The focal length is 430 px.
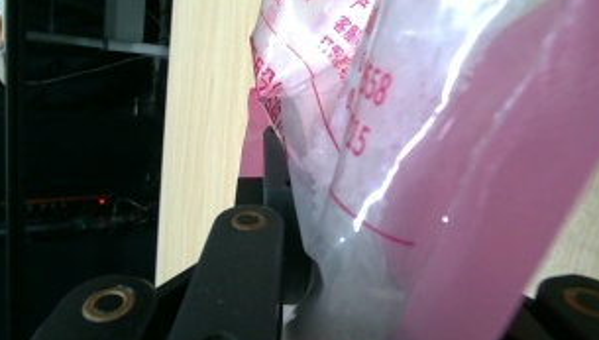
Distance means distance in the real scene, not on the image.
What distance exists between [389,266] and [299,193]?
29mm

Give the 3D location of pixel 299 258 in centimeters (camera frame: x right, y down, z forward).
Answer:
(0.0, 1.8, 8.6)

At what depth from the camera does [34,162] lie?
5.190 feet

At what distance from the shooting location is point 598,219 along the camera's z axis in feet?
0.573

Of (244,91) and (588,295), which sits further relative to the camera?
(244,91)

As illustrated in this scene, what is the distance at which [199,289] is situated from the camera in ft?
0.200

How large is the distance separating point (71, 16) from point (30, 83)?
31.3cm

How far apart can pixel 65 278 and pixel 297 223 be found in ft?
5.809

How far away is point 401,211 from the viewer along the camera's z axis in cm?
6.5

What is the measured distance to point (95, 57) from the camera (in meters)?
1.648

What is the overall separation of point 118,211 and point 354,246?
1893 millimetres

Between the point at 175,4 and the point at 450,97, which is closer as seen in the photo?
the point at 450,97

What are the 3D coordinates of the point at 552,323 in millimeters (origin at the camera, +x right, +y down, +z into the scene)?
(36, 22, 62)

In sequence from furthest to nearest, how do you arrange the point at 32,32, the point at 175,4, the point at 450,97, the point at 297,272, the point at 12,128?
the point at 32,32
the point at 12,128
the point at 175,4
the point at 297,272
the point at 450,97

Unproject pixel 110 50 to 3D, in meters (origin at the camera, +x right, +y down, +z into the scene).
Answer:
(-0.700, -0.444, 1.532)

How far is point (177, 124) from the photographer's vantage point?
1.593 ft

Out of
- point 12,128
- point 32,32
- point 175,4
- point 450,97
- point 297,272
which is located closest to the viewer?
point 450,97

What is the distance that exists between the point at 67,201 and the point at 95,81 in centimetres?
49.9

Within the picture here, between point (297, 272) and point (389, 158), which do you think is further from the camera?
point (297, 272)

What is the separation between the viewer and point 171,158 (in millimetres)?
503

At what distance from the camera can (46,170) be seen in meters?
1.616

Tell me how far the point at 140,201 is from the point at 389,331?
1915 mm

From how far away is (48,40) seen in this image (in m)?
1.408
